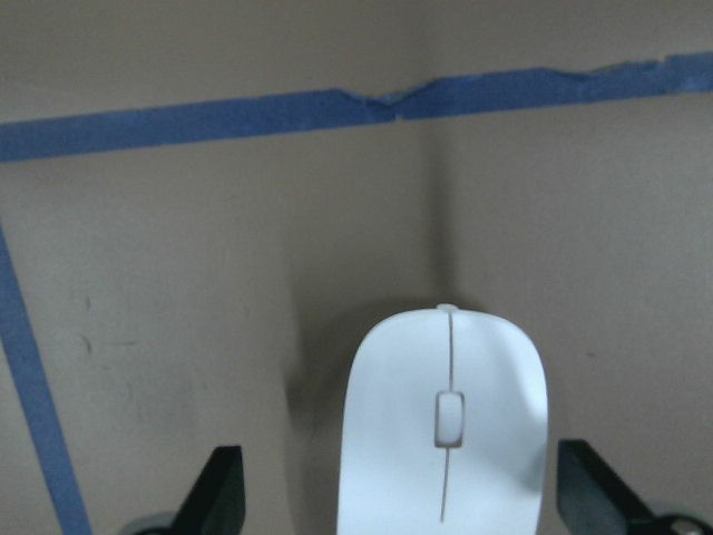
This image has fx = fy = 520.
Measured at the fingertips, my distance to the mouse is 0.018 m.
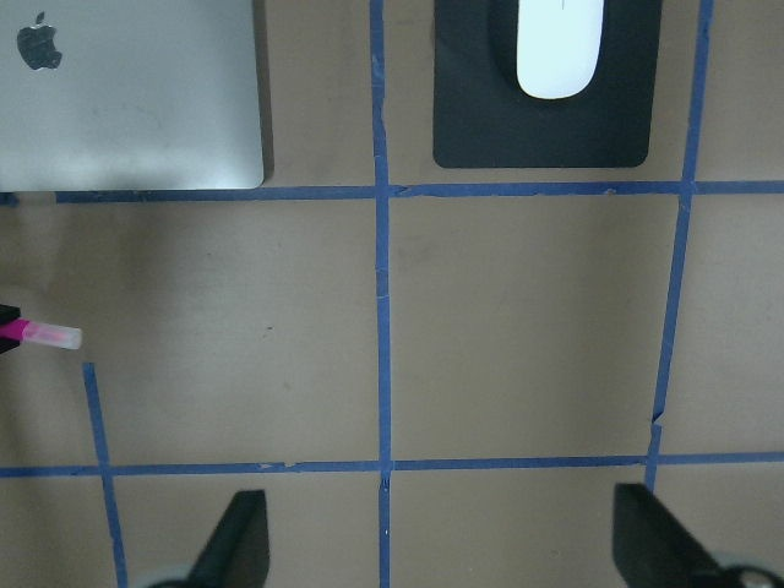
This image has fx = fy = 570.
Measured at the fingertips, my distance to the mouse is 0.349 m.
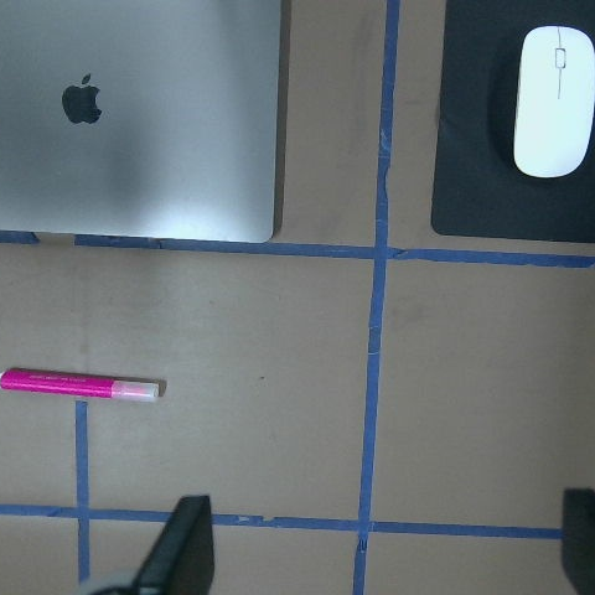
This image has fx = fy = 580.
Measured at the fingertips, my distance to the mouse is 0.383 m.
